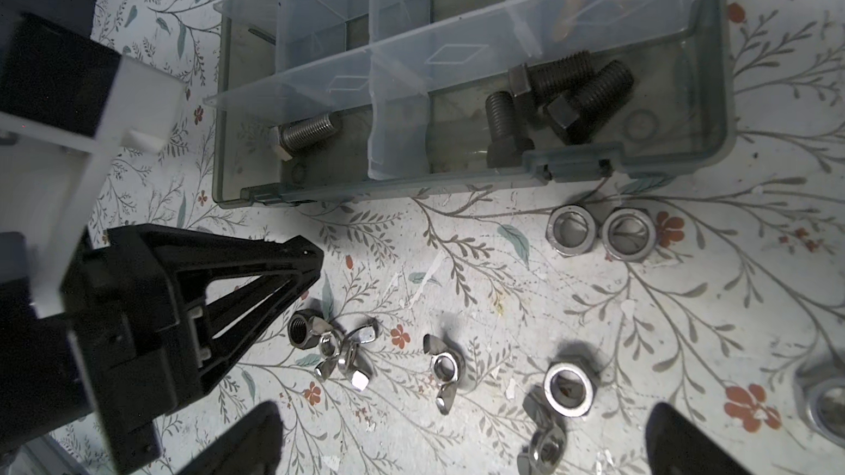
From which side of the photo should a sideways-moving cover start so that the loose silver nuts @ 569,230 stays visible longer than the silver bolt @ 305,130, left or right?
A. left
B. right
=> A.
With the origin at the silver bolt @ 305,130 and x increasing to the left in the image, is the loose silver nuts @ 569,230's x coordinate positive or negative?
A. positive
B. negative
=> B.
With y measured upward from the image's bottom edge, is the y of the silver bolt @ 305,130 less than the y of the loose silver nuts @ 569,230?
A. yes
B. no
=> B.
